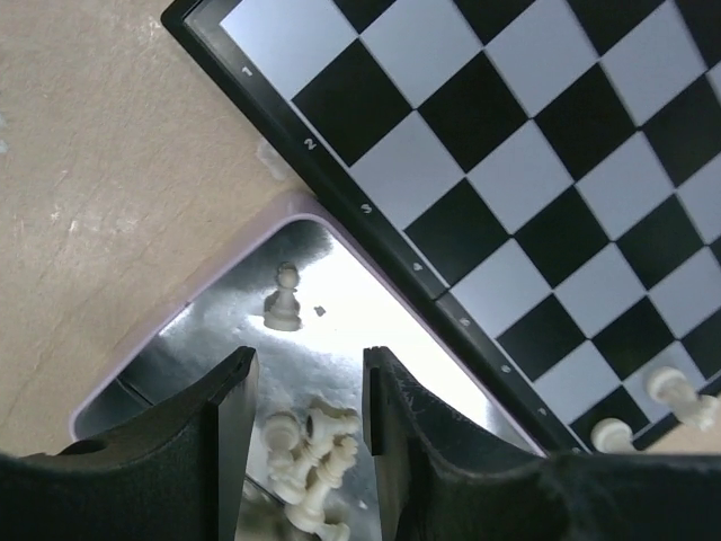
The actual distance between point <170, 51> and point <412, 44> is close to 9 cm.
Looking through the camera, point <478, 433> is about 8 cm away.
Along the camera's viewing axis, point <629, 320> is 22 cm out.
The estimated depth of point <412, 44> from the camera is 17 cm.
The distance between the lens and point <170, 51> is 17 cm.
